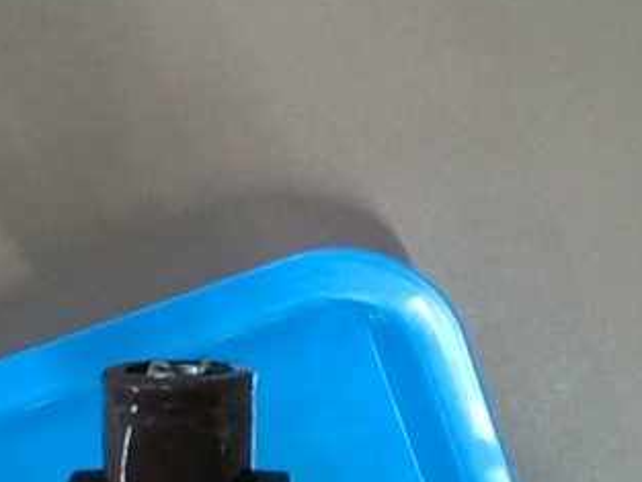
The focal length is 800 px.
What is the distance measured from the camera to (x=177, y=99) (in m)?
0.229

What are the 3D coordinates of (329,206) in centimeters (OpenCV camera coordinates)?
(0.2, -1.0, 23.9)

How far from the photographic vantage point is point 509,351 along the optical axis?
0.252 metres

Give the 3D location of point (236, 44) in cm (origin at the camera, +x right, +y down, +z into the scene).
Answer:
(-2.5, -5.6, 22.7)

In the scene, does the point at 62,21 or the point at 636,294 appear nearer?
the point at 62,21

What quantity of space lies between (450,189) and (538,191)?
0.026 m

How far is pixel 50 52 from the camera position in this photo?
22.4 centimetres

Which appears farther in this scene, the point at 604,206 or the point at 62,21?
the point at 604,206

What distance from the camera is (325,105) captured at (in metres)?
0.232

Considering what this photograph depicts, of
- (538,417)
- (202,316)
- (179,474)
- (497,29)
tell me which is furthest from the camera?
(538,417)

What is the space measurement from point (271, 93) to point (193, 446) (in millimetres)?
119

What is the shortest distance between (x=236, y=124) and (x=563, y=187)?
3.82 inches

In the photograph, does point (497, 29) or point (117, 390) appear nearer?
point (117, 390)

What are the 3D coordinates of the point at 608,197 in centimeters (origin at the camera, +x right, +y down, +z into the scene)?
(8.3, -1.3, 24.3)

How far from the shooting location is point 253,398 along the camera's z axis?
0.505 feet

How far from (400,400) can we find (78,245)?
4.34 inches

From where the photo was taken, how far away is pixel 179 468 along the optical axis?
0.468 feet

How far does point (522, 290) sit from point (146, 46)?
0.133 metres

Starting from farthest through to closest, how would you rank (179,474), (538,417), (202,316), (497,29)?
(538,417), (497,29), (202,316), (179,474)

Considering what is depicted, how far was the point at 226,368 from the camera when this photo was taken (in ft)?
0.514

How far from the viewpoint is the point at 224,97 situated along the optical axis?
0.230 meters

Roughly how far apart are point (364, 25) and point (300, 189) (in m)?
0.050

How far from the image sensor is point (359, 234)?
241mm
